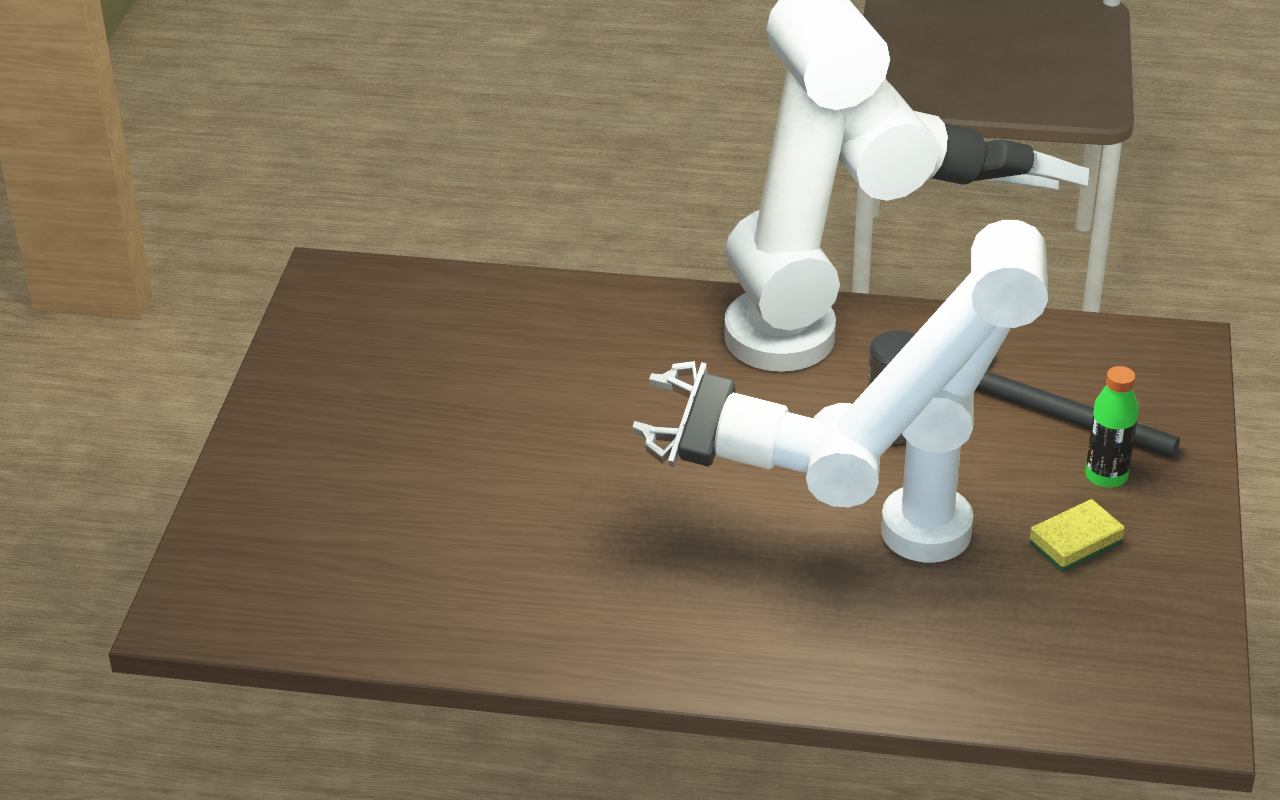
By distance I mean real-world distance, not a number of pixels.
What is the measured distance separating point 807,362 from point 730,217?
1.52 metres

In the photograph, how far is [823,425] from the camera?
2.50m

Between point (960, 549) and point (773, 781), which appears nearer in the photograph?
point (960, 549)

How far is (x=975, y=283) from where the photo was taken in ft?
7.75

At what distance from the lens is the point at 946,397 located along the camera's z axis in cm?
245.6

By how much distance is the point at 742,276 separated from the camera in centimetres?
282.0

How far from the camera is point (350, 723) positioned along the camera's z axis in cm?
339.1

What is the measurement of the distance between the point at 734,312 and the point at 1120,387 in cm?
50.5

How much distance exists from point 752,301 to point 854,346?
0.507 ft

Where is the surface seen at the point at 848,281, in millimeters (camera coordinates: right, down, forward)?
(365, -207, 4189)

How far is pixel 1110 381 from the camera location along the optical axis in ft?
8.56

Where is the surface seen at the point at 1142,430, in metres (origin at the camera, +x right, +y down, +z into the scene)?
(0.571, 0.035, 2.723)

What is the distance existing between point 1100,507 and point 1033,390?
20.9 cm

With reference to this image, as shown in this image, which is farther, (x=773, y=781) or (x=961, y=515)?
(x=773, y=781)

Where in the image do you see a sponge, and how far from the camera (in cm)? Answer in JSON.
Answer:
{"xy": [1076, 535], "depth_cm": 258.8}

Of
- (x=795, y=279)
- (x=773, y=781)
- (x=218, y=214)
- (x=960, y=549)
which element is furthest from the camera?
(x=218, y=214)

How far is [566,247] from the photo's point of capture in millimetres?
4279

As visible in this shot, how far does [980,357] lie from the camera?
95.81 inches
